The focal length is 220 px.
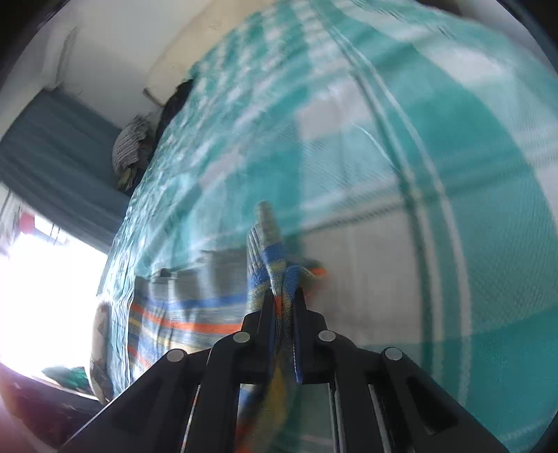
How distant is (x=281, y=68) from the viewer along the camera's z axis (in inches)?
15.83

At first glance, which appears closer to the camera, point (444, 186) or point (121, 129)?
point (444, 186)

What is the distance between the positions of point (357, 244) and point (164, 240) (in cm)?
31.5

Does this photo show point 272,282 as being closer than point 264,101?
Yes

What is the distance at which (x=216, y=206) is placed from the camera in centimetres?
23.1

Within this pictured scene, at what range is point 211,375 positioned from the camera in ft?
0.18

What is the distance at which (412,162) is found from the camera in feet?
0.36

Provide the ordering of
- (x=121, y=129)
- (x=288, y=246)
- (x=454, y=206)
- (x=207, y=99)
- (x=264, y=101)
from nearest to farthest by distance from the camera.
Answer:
(x=454, y=206) → (x=288, y=246) → (x=264, y=101) → (x=207, y=99) → (x=121, y=129)

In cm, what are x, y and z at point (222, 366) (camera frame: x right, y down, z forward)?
(-1.9, 4.1, 5.9)

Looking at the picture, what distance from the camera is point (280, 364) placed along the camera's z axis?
0.11 metres

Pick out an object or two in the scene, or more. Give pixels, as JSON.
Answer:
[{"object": "blown-out window", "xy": [45, 292]}]

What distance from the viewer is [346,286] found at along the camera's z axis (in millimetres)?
111

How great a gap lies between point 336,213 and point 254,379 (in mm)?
106

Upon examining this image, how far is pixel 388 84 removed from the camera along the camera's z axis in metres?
0.14

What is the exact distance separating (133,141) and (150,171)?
37.79 inches

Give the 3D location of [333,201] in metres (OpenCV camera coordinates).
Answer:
(0.034, -0.026, 0.139)

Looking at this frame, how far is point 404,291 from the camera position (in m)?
0.09

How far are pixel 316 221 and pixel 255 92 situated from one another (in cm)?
44.2
